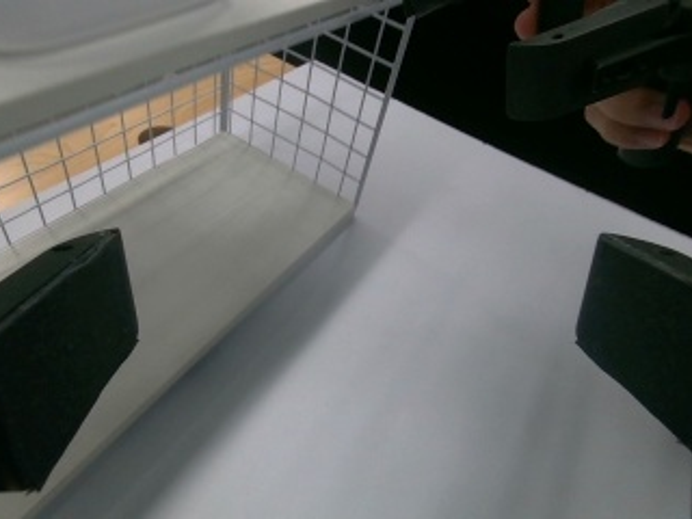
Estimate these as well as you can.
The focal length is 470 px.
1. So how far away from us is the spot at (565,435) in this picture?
31.4 cm
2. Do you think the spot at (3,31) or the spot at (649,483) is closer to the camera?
The spot at (3,31)
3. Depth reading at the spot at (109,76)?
13.3 cm
